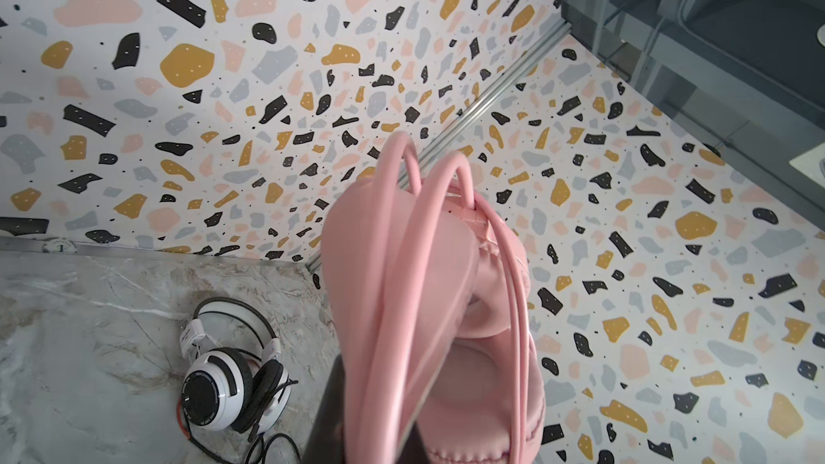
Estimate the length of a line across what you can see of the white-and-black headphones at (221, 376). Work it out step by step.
True span: about 16.9 cm
Edges: (180, 393), (280, 354)
Apparent span = sqrt((280 - 180)^2 + (393 - 354)^2) = 107 px
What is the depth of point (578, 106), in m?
0.81
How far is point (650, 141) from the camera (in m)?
0.73
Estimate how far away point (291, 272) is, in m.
0.90
